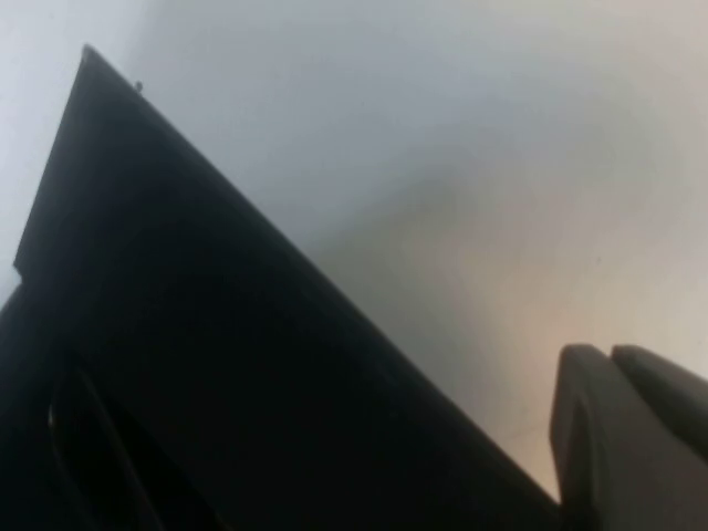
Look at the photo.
What's the length of the vector from the point at 616,258 to the point at 583,190 (mm)? No need to be exact.
23 millimeters
Is the distance from the camera to the point at 514,30 smaller than the distance from the camera to the point at 51,37? True or false?
true
the depth at the point at 616,258 (mm)? No need to be exact.
204 millimeters
Which object has the greater depth, the point at 289,82 or the point at 583,190?
the point at 289,82
